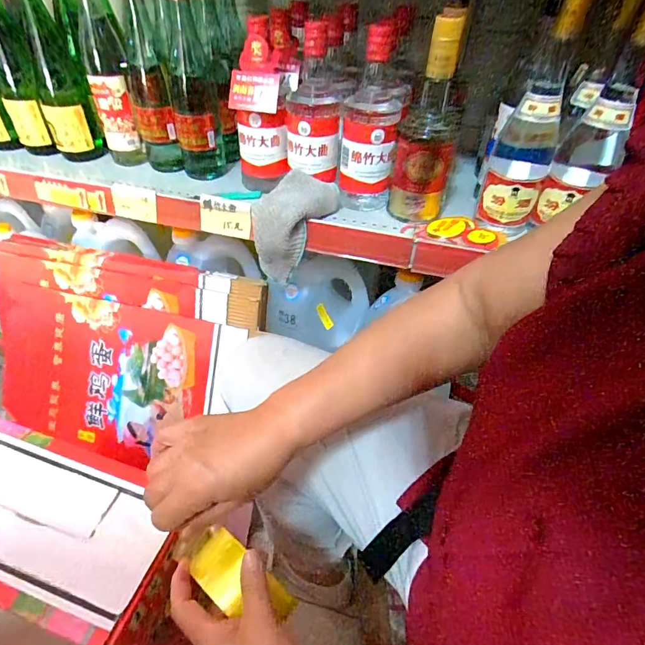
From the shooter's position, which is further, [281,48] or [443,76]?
[281,48]

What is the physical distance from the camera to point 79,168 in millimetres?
729

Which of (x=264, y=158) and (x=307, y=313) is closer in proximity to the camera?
(x=264, y=158)

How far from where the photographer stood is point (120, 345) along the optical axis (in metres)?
0.714

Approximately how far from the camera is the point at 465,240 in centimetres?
55.8

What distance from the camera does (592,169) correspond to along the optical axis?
0.562 m

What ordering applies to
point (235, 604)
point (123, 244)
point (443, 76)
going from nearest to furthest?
point (235, 604), point (443, 76), point (123, 244)

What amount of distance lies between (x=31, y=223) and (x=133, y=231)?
36.1 cm

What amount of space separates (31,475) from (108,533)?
0.390ft

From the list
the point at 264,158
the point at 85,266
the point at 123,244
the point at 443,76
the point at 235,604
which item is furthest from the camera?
the point at 123,244

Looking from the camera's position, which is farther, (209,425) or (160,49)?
(160,49)

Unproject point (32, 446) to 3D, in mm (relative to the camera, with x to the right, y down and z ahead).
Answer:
(-336, 143, 474)

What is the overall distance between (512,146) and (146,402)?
27.82 inches

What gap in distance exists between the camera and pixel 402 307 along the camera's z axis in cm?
38.6

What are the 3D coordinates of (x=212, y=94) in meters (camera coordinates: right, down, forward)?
(-0.173, -0.357, 0.653)

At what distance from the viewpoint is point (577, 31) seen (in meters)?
0.491

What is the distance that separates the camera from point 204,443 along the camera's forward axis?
337 millimetres

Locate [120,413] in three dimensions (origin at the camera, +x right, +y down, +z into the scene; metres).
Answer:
(-0.361, 0.163, 0.733)

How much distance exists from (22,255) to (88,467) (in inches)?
18.28

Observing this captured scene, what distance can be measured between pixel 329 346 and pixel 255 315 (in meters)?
0.147

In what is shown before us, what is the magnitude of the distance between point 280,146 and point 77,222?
0.425 m

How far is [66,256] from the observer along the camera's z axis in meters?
0.716

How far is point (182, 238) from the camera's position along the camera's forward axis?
2.435 ft
